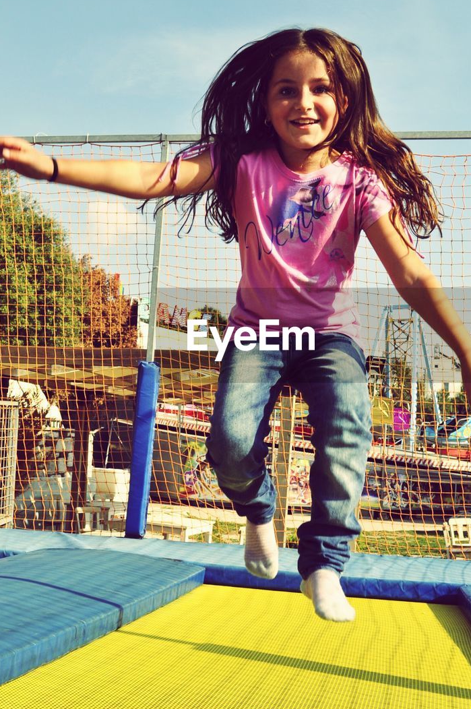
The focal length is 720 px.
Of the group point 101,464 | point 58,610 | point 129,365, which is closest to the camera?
point 58,610

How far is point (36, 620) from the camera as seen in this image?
7.67ft

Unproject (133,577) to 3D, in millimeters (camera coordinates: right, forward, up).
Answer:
(-429, 3029, -935)

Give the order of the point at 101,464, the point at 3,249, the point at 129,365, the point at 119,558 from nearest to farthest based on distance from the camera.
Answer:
the point at 119,558 → the point at 129,365 → the point at 3,249 → the point at 101,464

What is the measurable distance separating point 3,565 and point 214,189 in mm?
2261

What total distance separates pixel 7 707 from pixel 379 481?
36.5 ft

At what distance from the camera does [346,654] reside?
240cm

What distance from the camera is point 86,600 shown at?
264cm

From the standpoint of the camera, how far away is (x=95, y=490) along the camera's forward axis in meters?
9.09

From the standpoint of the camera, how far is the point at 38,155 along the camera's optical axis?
1.31 meters

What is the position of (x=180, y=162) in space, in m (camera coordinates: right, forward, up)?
(-0.12, 1.53, 0.41)

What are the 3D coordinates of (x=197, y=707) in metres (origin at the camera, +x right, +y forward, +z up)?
(-0.10, 1.86, -0.91)

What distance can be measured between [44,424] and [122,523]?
247 cm

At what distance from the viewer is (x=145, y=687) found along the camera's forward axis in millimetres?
2029

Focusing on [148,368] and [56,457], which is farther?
[56,457]

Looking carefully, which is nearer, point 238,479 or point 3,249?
point 238,479

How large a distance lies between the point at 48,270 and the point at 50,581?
9.70 metres

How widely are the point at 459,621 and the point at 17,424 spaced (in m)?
6.14

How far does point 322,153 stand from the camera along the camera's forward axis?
1.55 meters

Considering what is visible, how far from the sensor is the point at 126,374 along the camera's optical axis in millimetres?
6391

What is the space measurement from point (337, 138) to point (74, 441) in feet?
22.0

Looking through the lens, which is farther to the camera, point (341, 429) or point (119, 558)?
point (119, 558)

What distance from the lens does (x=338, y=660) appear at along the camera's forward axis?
2.35 m
